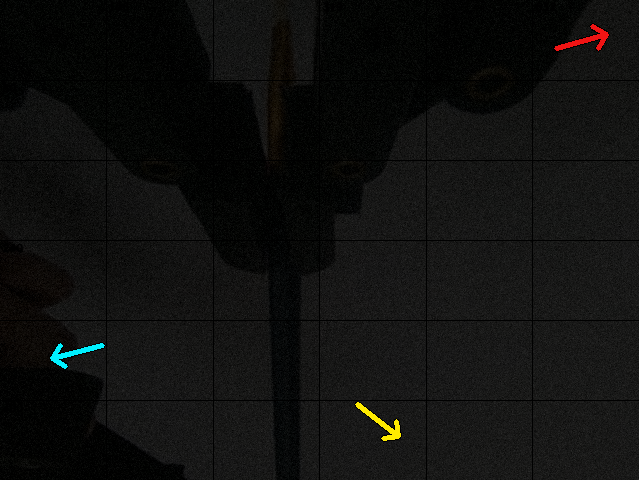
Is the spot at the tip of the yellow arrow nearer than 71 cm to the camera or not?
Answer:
Yes.
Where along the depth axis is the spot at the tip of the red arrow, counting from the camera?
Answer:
About 12.4 cm.
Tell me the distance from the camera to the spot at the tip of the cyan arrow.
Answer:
About 19.6 cm.
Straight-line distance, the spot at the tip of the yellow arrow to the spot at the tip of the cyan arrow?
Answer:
About 21.5 cm.
